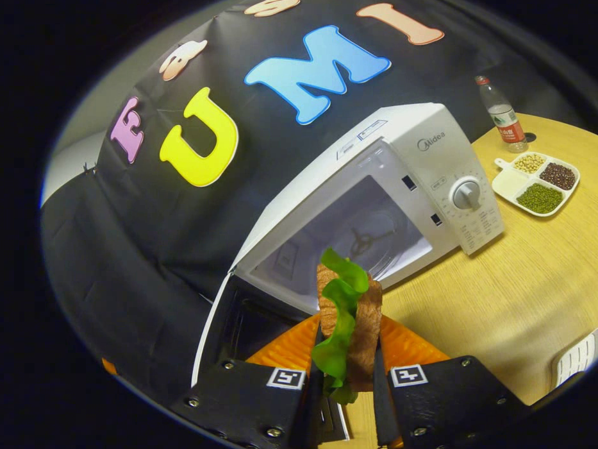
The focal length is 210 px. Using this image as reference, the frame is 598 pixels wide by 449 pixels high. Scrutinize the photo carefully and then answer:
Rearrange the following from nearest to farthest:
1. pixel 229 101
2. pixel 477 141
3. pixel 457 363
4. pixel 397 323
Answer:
pixel 457 363
pixel 397 323
pixel 477 141
pixel 229 101

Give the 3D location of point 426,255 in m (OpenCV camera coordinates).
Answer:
(0.201, 0.057, 0.278)

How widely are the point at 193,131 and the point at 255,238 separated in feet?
1.74

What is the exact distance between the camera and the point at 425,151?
0.560ft

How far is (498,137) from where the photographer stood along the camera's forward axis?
1.017 feet

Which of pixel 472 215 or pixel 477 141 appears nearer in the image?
pixel 472 215

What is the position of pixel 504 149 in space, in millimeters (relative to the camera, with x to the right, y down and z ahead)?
(480, -223, 277)

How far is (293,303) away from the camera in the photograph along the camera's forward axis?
36.1 centimetres

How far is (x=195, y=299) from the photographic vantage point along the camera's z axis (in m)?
0.86

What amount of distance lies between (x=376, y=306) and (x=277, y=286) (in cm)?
27.0

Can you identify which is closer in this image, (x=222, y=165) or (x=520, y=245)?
(x=520, y=245)

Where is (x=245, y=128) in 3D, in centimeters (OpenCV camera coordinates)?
(-17.5, -31.7, 54.1)

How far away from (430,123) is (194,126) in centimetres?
67.9

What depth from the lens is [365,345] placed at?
0.09 meters

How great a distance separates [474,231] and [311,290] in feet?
1.04

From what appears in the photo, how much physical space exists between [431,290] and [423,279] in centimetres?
3.2

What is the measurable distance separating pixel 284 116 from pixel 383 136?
42.0 cm

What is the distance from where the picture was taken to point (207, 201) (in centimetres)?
68.4

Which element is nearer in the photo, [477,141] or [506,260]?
[506,260]

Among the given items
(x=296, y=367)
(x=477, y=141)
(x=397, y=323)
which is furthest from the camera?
(x=477, y=141)

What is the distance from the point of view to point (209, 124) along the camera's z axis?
0.54 meters

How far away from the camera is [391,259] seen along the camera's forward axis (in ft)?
1.08

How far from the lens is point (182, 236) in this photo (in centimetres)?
77.0
